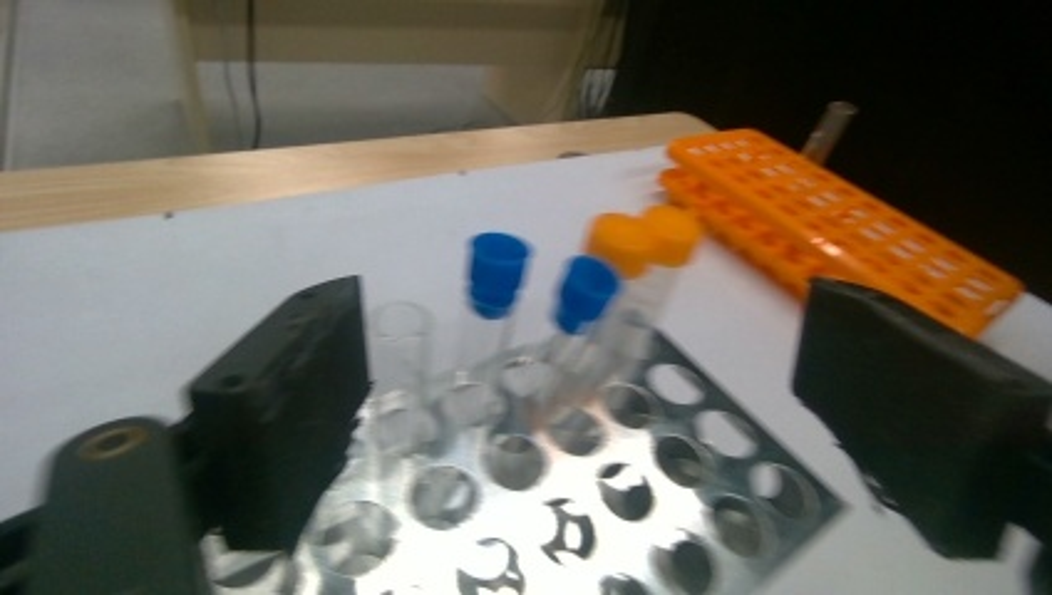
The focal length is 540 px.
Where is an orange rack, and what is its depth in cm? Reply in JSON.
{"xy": [844, 207], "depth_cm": 40.7}
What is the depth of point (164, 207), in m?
0.349
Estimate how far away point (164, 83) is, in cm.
185.9
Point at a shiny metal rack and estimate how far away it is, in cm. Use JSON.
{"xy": [626, 494], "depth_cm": 15.4}
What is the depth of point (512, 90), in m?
2.055
